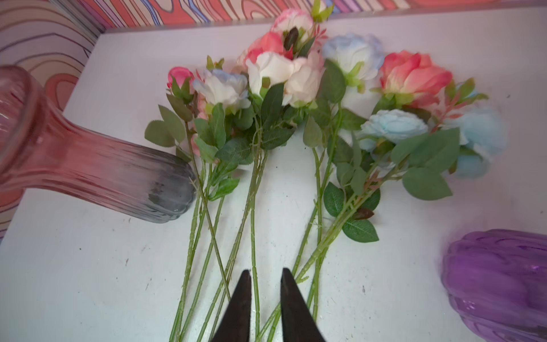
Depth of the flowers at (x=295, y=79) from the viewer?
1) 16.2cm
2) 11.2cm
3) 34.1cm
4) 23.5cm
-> 4) 23.5cm
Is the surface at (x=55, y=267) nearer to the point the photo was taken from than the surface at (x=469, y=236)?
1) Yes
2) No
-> 2) No
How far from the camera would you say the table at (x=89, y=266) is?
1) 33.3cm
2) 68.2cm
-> 1) 33.3cm
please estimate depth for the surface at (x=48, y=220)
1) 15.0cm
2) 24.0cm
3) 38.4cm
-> 3) 38.4cm
